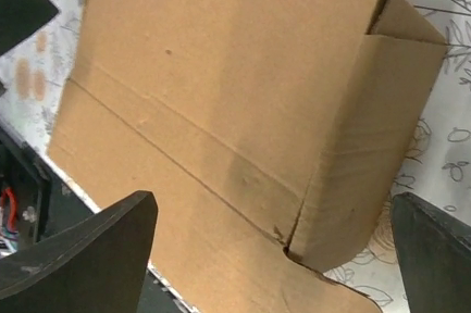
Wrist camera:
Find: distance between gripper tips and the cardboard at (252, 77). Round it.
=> 5 cm
